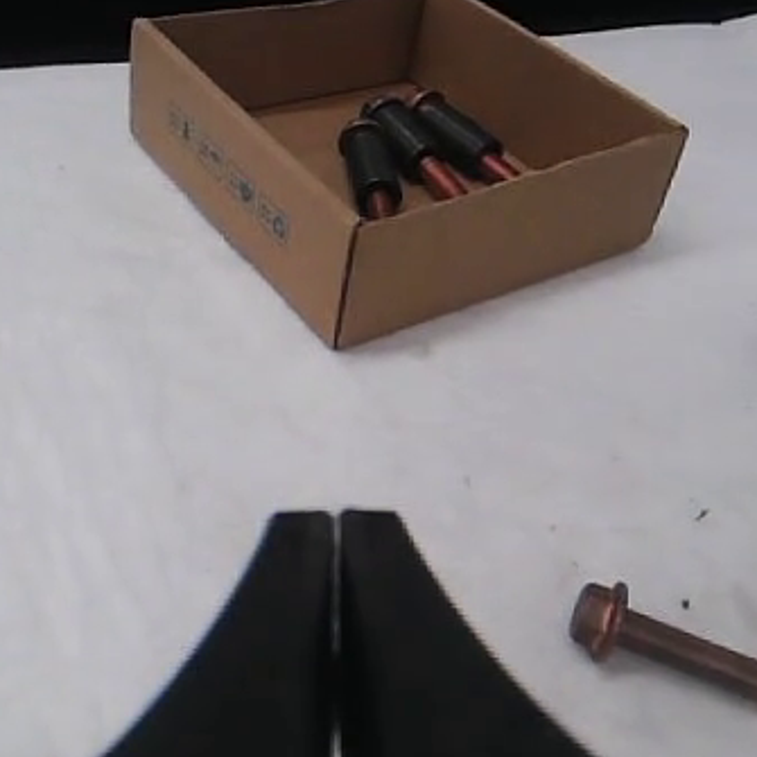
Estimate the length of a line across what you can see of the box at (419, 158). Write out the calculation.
True size: about 17.4 cm
Edge pixels: (186, 191), (678, 123)
Size in the image = sqrt((678 - 186)^2 + (191 - 123)^2) = 497 px
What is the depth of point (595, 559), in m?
0.294
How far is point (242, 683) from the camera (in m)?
0.082
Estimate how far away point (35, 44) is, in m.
0.521
